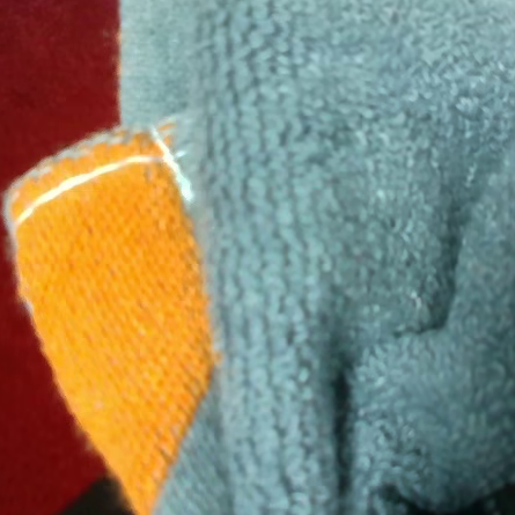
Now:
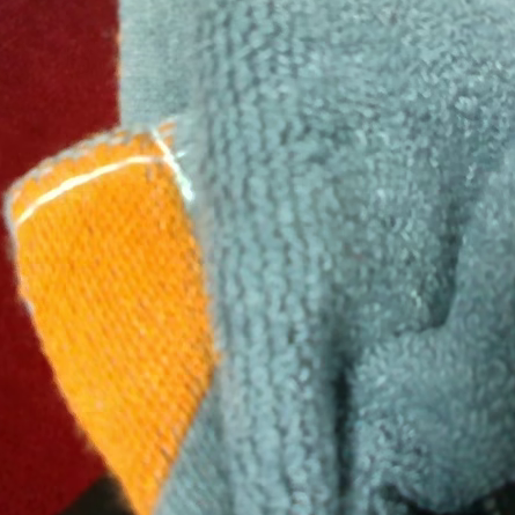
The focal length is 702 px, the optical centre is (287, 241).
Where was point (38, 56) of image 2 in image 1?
[25, 23]
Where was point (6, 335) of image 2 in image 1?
out of view
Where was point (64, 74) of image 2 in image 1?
[51, 41]
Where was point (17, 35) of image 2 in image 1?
[4, 2]
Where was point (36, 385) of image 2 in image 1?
[30, 350]
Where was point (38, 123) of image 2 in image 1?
[26, 90]
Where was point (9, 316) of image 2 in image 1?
[2, 283]
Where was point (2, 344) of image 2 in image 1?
out of view
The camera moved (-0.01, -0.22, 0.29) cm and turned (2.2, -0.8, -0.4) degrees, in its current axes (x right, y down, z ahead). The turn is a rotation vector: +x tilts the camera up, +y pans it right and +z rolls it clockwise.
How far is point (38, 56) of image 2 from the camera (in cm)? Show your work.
Match in image 1: (25, 23)
Lens distortion: small
With the camera's turn undone = (25, 23) rotated by (-2.2, 0.8, 0.4) degrees = (40, 51)
Shift in y = 51 − 56 = -5 px, too small to triangulate
Depth by eye ≈ 24.1 cm
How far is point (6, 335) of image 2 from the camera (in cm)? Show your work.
Match in image 1: out of view, so can't triangulate
Depth by eye ≈ 20.8 cm
